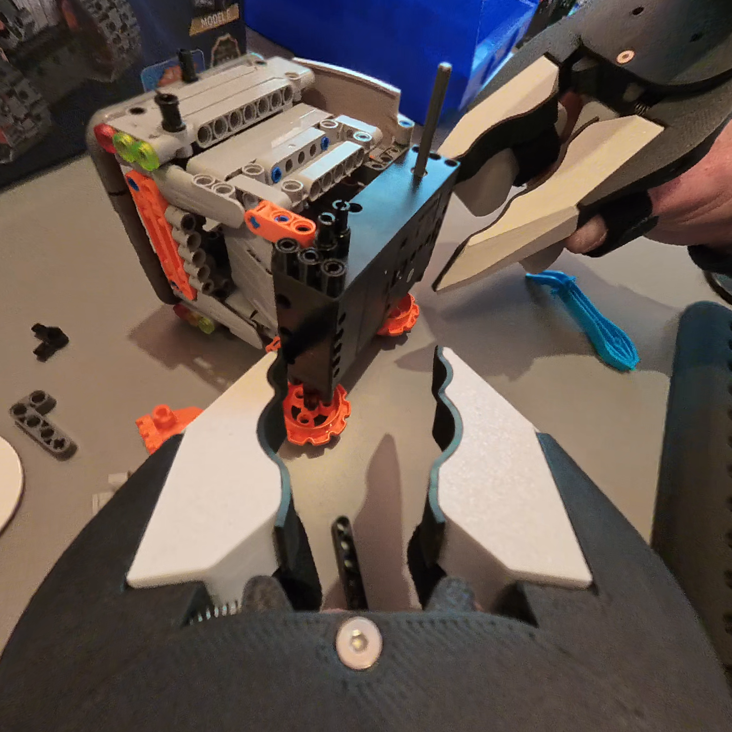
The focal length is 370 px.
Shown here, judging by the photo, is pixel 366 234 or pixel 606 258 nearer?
pixel 366 234

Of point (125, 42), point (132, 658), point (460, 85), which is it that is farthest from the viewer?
point (460, 85)

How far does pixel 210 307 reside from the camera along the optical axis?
17.4 centimetres

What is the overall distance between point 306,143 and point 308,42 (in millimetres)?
290

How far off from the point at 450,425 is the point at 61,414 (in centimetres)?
17.7

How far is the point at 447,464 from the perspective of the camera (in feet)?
0.265

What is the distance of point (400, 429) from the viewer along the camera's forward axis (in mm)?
202

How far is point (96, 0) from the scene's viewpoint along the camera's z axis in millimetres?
205

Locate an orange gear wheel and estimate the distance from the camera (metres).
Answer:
[315,413], 0.176 metres

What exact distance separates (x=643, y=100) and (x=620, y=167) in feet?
0.119

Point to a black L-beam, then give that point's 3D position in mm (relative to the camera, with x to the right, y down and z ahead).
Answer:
(41, 425), at (-141, 27, 156)

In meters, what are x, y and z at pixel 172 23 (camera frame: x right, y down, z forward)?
(-0.121, -0.212, 0.243)

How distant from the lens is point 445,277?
7.02 inches

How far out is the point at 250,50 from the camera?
34.2cm

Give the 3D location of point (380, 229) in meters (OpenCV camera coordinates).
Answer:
(0.005, -0.047, 0.132)

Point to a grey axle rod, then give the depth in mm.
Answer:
(431, 118), 144 mm

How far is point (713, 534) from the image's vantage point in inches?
7.57

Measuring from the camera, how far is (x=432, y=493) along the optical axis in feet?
0.242

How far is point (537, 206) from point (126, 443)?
0.212 metres

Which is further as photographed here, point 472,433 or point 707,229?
point 707,229
